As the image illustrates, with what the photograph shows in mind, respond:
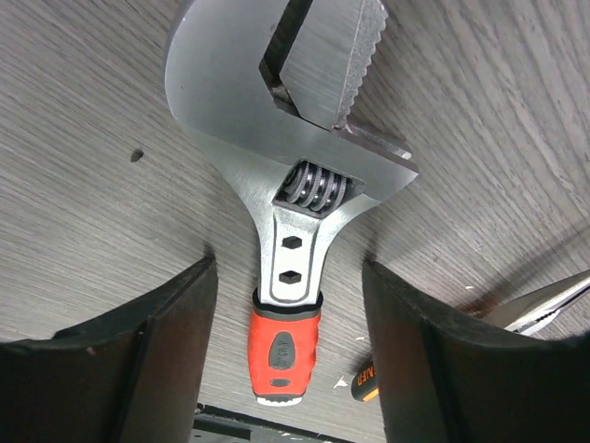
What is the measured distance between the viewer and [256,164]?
0.096m

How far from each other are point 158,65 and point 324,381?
22.3 centimetres

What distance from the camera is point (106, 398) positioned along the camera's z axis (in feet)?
0.201

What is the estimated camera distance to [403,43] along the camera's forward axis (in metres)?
0.087

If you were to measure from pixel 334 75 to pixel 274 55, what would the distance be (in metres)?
0.014

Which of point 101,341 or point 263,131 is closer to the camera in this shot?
point 101,341

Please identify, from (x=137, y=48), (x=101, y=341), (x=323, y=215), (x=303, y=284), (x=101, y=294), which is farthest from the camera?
(x=101, y=294)

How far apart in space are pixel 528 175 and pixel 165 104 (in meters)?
0.114

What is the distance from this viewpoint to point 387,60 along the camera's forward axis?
90 mm

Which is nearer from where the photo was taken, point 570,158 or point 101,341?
point 101,341

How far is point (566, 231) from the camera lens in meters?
0.139

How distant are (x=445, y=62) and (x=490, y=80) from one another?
1.4cm

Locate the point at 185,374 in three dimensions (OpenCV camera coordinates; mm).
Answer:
(-32, 44, 104)

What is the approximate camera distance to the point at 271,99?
8.2 centimetres

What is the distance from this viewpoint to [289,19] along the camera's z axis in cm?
7.7

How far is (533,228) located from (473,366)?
0.335 feet

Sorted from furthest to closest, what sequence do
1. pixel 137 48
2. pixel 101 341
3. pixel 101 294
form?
pixel 101 294 > pixel 137 48 > pixel 101 341

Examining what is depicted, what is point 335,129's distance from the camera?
90 mm

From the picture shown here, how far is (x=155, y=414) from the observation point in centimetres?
8.2

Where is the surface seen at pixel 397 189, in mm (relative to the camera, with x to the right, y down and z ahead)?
(29, -9, 102)

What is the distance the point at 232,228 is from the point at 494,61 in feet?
0.312

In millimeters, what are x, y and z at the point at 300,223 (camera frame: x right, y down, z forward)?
(2, 1, 115)
